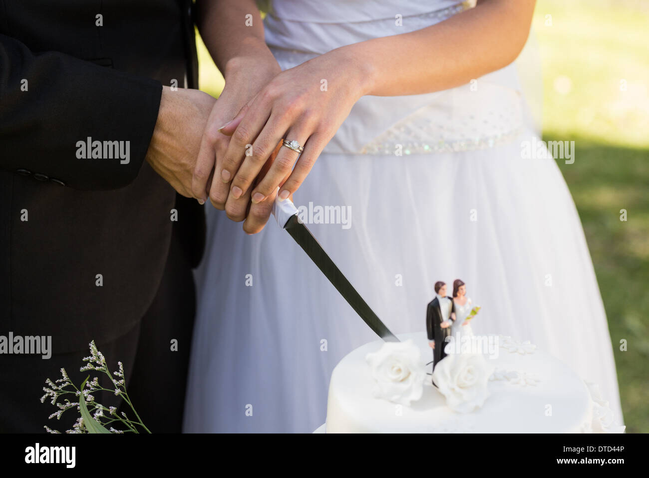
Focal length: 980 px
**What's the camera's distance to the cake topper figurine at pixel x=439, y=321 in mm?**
901 mm.

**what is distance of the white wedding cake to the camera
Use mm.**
860 mm.

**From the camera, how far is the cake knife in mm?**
942 mm.

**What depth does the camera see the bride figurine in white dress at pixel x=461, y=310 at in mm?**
906 mm.

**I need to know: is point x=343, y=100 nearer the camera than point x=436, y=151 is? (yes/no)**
Yes.

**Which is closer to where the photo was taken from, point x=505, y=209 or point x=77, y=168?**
Point x=77, y=168.

